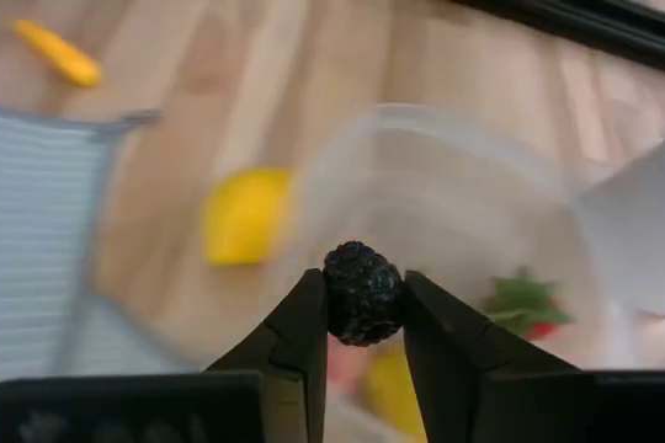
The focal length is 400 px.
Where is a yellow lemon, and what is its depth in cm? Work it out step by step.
Position in the image: (243, 214)
Opposite edges: (246, 170), (246, 263)
Apparent size = 263 − 170 = 93 px
Physical size ≈ 4.3 cm
Distance from the camera = focal length × physical size ÷ apparent size = 400 × 4.3 ÷ 93 = 18.5 cm
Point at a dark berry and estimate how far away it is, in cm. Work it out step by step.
Position in the image: (360, 276)
Opposite edges: (359, 242), (368, 345)
Apparent size = √((368 − 359)² + (345 − 242)²) = 103 px
Physical size ≈ 2.6 cm
Distance from the camera = focal length × physical size ÷ apparent size = 400 × 2.6 ÷ 103 = 10.1 cm
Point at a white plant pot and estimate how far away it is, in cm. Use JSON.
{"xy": [655, 233], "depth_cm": 22.3}
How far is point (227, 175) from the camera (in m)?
0.23
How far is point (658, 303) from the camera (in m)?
0.24
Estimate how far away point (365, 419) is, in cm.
14.1
